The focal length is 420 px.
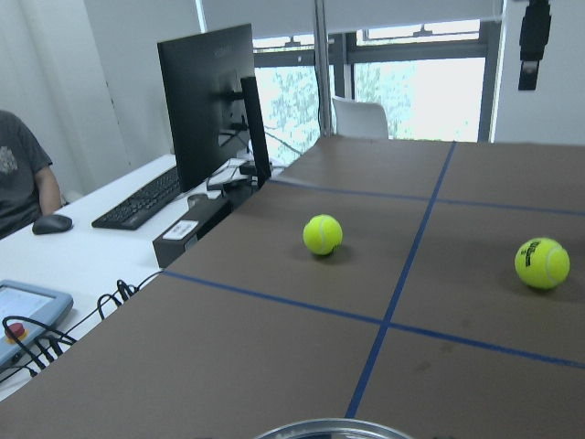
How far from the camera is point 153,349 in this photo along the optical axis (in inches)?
22.66

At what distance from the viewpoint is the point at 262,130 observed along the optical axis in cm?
113.2

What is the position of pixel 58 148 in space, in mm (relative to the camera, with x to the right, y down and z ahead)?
(-1238, -384, 2238)

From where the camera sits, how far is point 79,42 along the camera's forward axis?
6.505 ft

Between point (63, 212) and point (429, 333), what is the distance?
1138 millimetres

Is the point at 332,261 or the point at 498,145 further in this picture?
the point at 498,145

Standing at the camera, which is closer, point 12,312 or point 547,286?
point 547,286

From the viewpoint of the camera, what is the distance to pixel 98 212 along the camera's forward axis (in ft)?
4.090

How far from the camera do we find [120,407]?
1.622ft

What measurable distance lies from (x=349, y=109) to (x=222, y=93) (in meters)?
1.075

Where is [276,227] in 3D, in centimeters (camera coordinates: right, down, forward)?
(-3.2, 1.2, 85.1)

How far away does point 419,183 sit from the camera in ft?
3.198

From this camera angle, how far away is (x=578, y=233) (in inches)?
28.73

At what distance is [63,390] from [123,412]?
0.322 feet

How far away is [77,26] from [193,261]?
172.8 cm

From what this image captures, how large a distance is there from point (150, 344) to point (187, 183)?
18.05 inches

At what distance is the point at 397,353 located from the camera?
528mm

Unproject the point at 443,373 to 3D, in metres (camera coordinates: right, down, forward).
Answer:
(0.176, 0.177, 0.494)

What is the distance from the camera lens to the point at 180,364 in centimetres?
54.7

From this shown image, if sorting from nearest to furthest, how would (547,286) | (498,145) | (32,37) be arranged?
(547,286)
(498,145)
(32,37)

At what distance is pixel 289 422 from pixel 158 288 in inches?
13.44

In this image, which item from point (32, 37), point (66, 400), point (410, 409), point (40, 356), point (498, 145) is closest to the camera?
point (410, 409)

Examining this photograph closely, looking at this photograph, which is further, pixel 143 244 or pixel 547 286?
pixel 143 244
